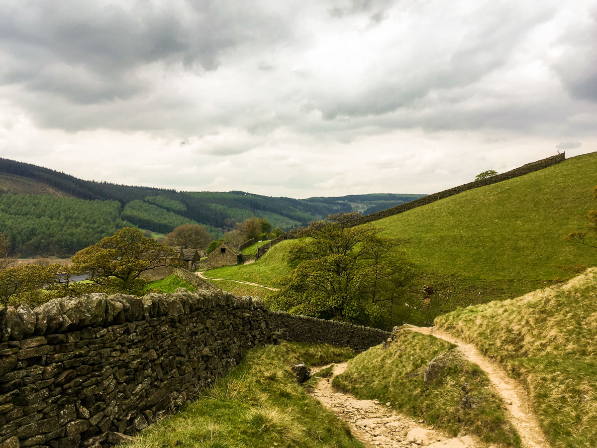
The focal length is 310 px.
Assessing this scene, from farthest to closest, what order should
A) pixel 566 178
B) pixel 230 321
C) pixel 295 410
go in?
pixel 566 178, pixel 230 321, pixel 295 410

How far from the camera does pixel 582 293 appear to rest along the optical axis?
14.5 metres

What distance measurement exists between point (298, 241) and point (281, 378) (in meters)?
34.3

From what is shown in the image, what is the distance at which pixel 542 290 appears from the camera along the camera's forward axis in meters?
17.4

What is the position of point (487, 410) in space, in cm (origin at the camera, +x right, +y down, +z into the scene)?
(624, 617, 1025)

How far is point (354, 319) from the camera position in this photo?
2908 cm

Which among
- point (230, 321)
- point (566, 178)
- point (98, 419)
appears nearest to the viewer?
point (98, 419)

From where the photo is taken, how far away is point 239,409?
826 cm

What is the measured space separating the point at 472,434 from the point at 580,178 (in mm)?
45574

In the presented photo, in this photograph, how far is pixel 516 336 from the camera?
1391cm

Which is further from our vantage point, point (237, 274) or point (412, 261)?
point (237, 274)

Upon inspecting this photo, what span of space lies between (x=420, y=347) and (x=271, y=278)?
26.7m

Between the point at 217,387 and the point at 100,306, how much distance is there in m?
5.04

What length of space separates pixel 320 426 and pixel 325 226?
2826 centimetres

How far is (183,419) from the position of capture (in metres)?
7.30

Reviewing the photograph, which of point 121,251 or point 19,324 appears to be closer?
point 19,324

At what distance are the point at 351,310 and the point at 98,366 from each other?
79.5 feet

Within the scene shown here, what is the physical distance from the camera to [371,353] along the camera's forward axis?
64.7ft

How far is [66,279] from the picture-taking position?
2591 cm

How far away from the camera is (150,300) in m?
7.59

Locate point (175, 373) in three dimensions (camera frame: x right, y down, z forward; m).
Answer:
(-3.25, 3.96, 8.21)

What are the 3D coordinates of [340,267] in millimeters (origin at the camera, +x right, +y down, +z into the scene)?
(4262, 4363, 31453)

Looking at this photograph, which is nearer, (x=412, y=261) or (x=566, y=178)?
(x=412, y=261)
